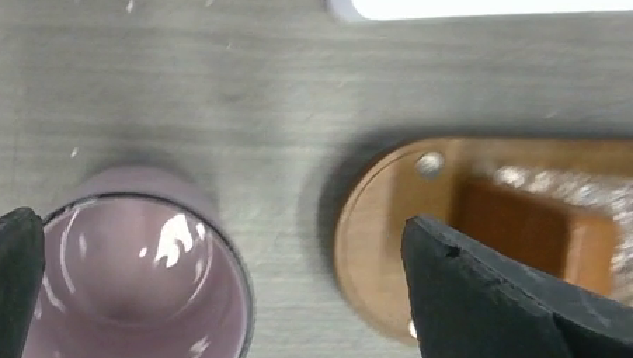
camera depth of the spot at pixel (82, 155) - 27.2 cm.
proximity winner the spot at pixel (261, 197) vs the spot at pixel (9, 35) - The spot at pixel (9, 35).
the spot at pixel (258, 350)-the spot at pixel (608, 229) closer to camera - The spot at pixel (608, 229).
